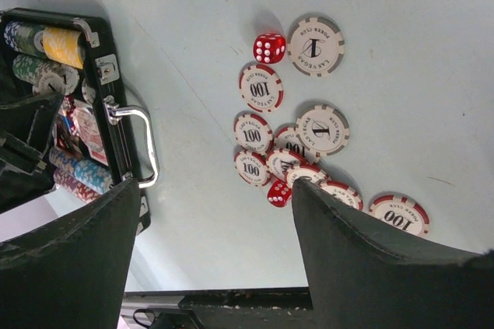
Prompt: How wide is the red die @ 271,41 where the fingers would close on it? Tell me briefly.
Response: Roughly 0.9 inches.

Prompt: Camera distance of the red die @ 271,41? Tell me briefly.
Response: Roughly 9.0 inches from the viewpoint.

